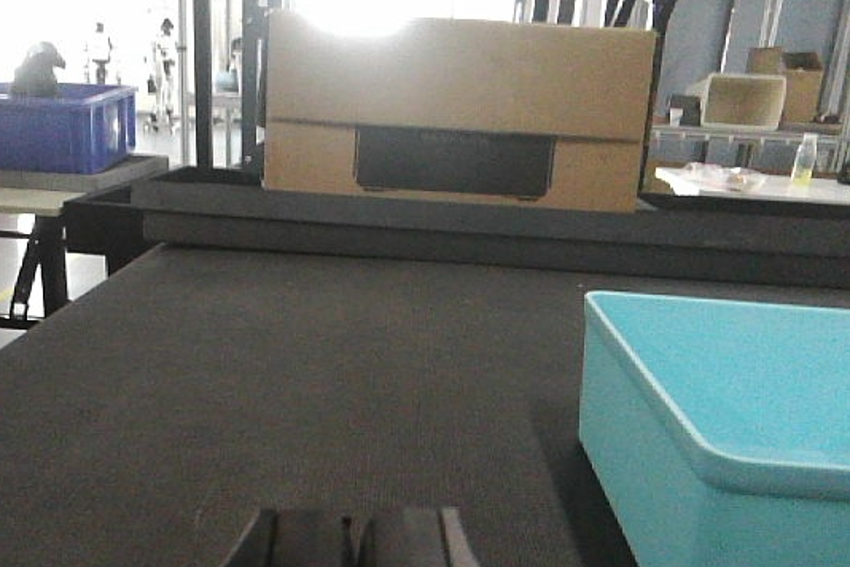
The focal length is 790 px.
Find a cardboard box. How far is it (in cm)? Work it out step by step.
Position in the image: (457, 109)
Edges: (267, 102), (647, 120)
Size in the image = sqrt((647 - 267)^2 + (120 - 102)^2) = 380 px
Real size ≈ 45.6 cm
Distance from the camera = focal length * real size / size in the image = 790 * 45.6 / 380 = 94.8 cm
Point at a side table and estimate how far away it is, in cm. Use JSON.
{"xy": [2, 198], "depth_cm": 133.9}
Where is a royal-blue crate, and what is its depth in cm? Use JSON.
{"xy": [40, 129], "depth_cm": 142.3}
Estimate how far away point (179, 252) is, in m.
0.98
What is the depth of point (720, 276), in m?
0.95
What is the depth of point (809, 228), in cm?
92.3
